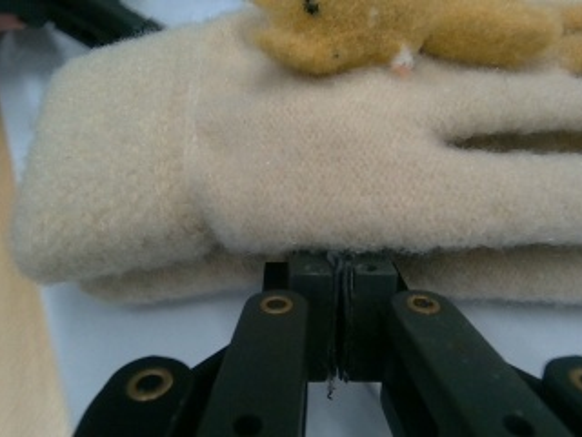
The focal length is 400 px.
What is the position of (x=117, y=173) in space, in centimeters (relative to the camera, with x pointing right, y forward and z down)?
(-4.7, 10.7, -1.2)

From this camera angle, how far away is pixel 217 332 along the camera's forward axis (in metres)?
0.108

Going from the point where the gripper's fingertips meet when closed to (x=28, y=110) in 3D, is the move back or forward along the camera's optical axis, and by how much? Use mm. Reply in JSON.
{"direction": "forward", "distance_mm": 72}

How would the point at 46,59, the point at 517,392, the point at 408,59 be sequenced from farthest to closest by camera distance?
the point at 46,59 > the point at 408,59 > the point at 517,392

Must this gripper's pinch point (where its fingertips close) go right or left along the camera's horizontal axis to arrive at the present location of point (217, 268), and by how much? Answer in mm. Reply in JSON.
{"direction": "left", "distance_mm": 28}

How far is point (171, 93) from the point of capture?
115mm

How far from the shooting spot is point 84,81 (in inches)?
4.93

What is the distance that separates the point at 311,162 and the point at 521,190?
41 millimetres

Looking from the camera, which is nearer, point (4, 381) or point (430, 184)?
point (430, 184)

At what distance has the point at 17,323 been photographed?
5.40 inches

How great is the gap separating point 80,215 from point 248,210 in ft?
0.171

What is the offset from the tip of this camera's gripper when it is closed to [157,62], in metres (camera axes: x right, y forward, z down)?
(-0.050, 0.010, -0.055)

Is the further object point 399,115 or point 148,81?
point 148,81

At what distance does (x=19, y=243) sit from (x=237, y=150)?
0.229 feet

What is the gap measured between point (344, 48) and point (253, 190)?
0.040 m

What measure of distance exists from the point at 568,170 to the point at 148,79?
0.372 feet

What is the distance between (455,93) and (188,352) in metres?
0.092

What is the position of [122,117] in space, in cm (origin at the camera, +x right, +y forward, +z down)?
(-4.9, 11.5, -2.9)

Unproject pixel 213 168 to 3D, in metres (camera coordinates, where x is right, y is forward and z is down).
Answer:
(-0.020, 0.101, -0.013)

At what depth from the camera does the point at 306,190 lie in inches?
3.20

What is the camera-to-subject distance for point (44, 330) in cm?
13.5

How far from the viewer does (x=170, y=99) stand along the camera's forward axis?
114 mm

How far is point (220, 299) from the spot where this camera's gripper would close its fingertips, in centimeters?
3.4

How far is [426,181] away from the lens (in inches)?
3.07

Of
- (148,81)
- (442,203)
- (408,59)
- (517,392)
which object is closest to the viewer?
(517,392)

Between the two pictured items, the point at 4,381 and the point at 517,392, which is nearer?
the point at 517,392

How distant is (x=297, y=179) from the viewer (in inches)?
3.22
